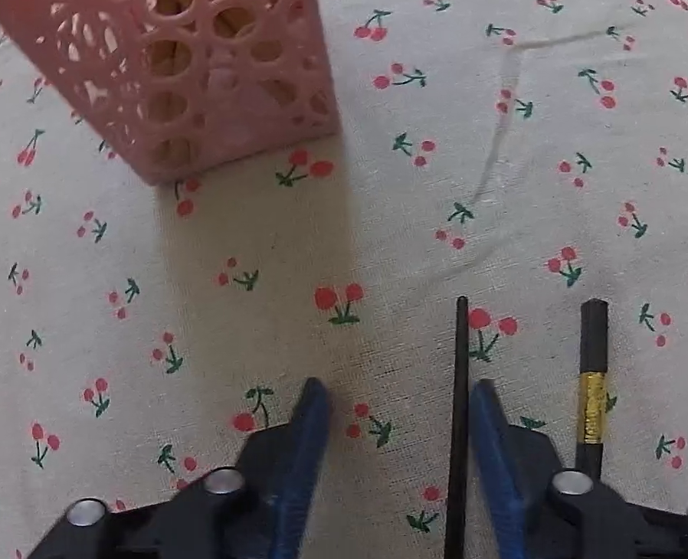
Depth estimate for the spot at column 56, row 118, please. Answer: 6.6 inches
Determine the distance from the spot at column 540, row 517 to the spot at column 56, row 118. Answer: 8.5 inches
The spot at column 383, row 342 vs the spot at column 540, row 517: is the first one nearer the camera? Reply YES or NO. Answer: NO
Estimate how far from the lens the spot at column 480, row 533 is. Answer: 4.4 inches
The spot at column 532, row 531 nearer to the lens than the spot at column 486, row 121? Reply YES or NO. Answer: YES
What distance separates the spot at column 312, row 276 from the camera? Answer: 5.4 inches
